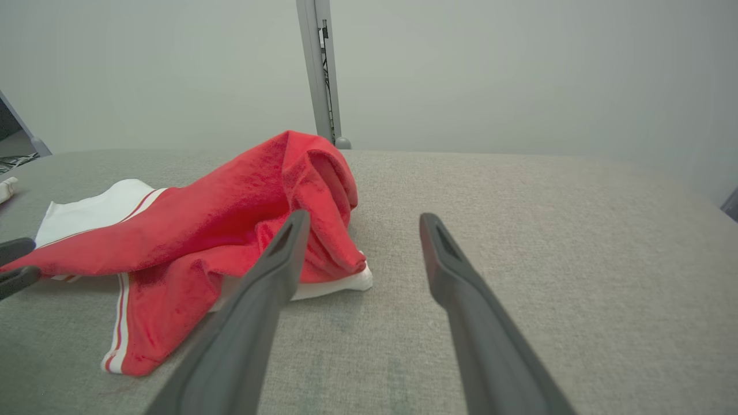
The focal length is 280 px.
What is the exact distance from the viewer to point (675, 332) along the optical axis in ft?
0.583

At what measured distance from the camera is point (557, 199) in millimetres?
299

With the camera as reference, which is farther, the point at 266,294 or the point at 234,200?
the point at 234,200

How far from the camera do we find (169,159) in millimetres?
417

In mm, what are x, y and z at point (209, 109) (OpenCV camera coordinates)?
(-410, -246, 725)

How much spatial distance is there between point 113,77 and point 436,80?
0.823m

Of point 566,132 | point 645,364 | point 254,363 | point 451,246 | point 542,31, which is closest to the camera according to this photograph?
point 254,363

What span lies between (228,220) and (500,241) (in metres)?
0.221

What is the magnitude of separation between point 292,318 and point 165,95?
2.593ft

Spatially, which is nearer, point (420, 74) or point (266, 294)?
point (266, 294)

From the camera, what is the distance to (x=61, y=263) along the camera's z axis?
0.635 feet

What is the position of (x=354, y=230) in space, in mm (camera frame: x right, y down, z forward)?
(-11, 25, 262)

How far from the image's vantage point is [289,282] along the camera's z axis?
84 mm

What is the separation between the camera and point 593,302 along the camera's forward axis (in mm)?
199

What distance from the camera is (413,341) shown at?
18.2 centimetres

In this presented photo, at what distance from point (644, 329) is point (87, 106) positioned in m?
1.214

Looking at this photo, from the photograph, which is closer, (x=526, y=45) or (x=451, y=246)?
(x=451, y=246)

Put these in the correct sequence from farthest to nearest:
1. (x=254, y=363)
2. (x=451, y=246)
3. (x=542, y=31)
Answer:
1. (x=542, y=31)
2. (x=451, y=246)
3. (x=254, y=363)

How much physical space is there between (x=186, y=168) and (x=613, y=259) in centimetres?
49.4

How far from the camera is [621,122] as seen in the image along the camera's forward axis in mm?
588

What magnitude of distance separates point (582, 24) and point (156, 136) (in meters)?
1.065

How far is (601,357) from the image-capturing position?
170mm

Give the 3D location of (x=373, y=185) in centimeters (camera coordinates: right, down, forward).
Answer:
(0.8, -2.1, 32.5)
